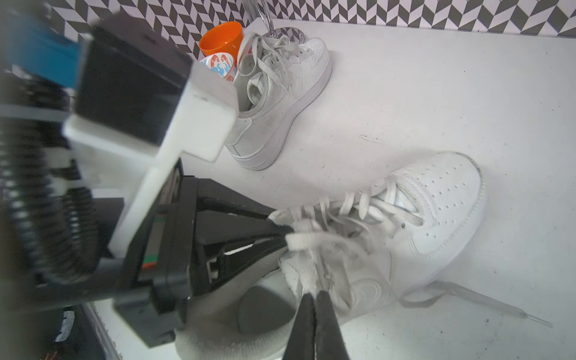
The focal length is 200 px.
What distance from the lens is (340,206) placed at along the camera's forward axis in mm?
174

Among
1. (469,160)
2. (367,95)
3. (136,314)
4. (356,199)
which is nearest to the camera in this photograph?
(136,314)

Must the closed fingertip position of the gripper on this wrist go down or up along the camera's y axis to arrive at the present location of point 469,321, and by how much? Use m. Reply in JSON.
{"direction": "down", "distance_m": 0.067}

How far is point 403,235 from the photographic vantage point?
0.174 meters

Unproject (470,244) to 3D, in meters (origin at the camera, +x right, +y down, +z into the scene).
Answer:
(0.184, 0.058, 0.218)

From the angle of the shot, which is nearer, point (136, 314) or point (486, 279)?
point (136, 314)

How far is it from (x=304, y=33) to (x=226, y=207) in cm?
55.4

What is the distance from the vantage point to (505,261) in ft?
0.671

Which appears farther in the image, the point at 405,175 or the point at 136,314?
the point at 405,175

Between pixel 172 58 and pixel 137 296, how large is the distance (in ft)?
0.301

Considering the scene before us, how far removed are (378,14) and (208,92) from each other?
53.6 cm

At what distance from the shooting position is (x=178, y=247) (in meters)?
0.099

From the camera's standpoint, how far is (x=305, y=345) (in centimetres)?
6.3

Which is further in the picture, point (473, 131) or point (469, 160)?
point (473, 131)

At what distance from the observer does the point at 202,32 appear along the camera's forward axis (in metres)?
0.580

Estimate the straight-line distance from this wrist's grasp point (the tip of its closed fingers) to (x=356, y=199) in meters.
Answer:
0.102

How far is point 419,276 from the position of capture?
17.7 centimetres

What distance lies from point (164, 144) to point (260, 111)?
0.207m

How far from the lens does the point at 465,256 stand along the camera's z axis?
214 millimetres

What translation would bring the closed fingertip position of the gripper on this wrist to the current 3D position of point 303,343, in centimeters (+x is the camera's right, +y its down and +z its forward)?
(-0.4, -0.5, -3.1)

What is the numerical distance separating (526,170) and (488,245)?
0.109 metres

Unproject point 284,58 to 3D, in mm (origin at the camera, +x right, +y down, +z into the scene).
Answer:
(-21, -178, 298)

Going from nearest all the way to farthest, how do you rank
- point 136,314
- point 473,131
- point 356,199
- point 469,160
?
1. point 136,314
2. point 356,199
3. point 469,160
4. point 473,131

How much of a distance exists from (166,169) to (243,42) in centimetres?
25.9

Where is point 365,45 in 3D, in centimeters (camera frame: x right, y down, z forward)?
(14.4, -28.8, 43.9)

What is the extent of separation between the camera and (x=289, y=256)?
15.8cm

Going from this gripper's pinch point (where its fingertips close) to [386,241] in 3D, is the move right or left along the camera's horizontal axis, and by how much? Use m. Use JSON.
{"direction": "right", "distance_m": 0.069}
